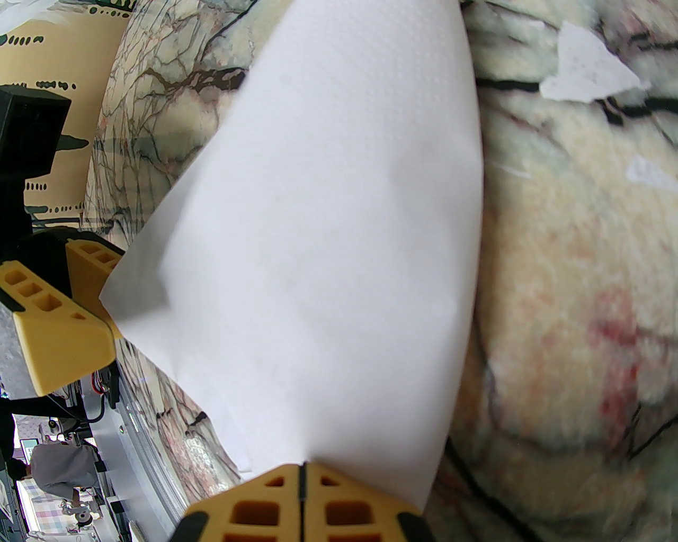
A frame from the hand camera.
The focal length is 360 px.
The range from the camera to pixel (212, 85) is 5.9 in.
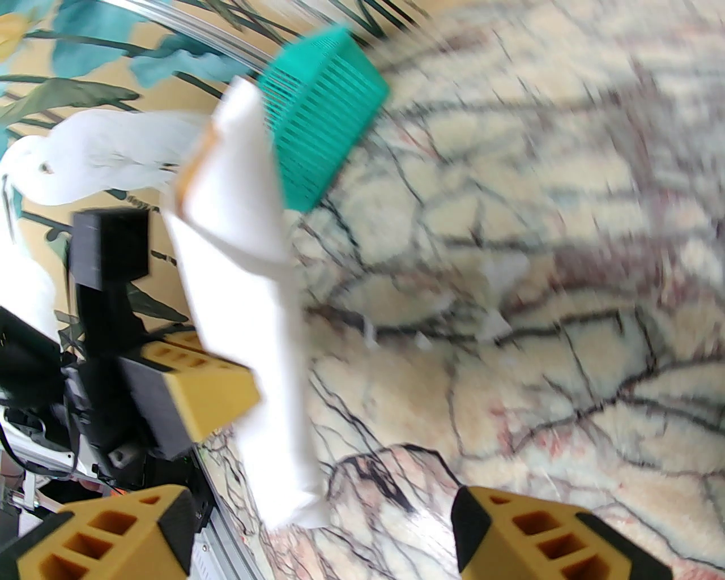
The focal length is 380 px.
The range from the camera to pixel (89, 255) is 6.6 in.
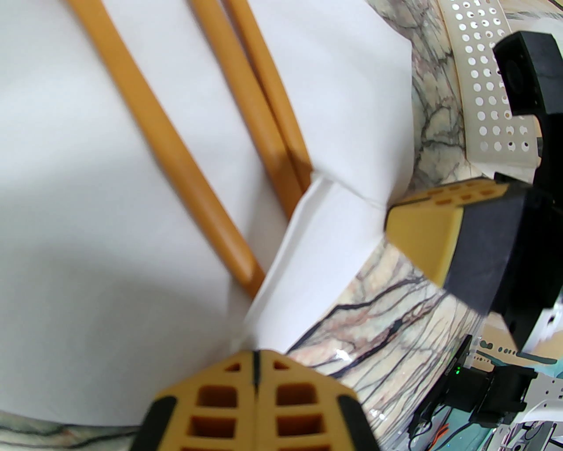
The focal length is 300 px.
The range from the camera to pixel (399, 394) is 7.4 in.
